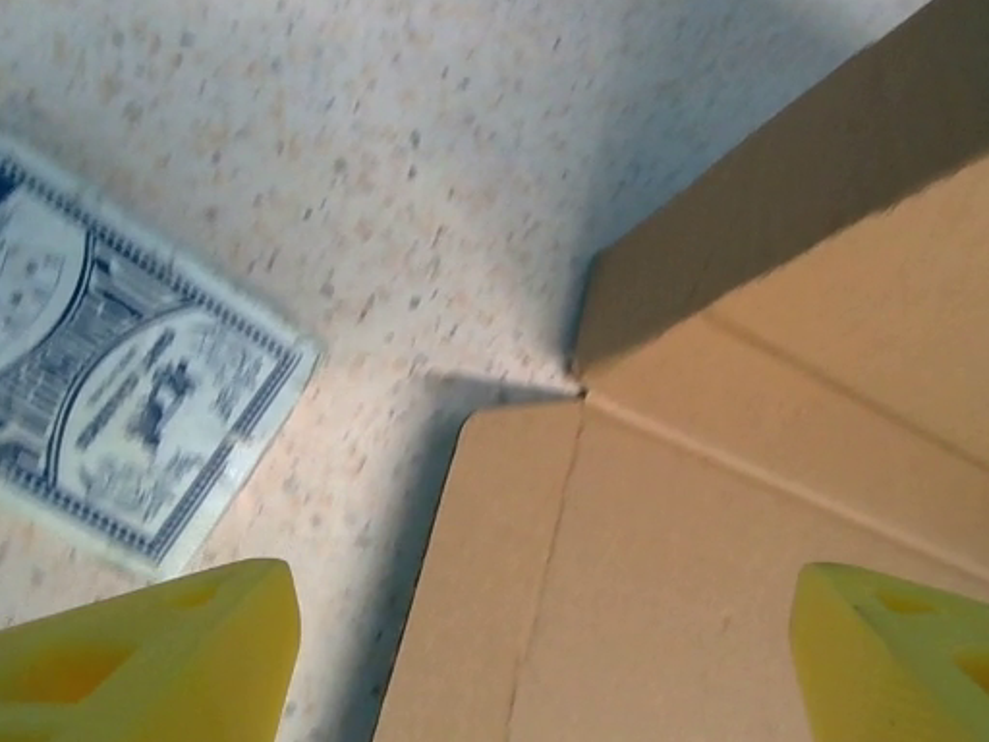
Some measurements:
Q: Would tapping the box at pixel (727, 596) from the right move it closer to the middle of the image?
A: Yes
Q: Which side of the black-and-white printed card at pixel (80, 344) do I nudge, left or right, so it ends up closer to the middle of the image?
A: Left
Q: In the camera image, with column numbers increasing rightward, does the black-and-white printed card at pixel (80, 344) have a smaller or larger column number than the gripper?
A: Smaller
